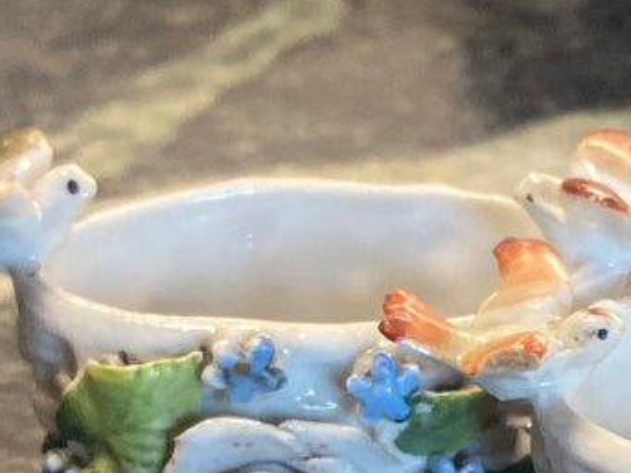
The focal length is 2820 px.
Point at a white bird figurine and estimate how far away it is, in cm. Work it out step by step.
Pixel: (510, 326)
Endpoints: (381, 330), (620, 321)
Size in the image = sqrt((620 - 381)**2 + (330 - 321)**2) = 239 px
Actual size ~ 2.5 cm
Distance from the camera = focal length * actual size / size in the image = 2820 * 2.5 / 239 = 29.5 cm
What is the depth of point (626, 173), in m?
0.32
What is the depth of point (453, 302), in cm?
35.5
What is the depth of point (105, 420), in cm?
31.7
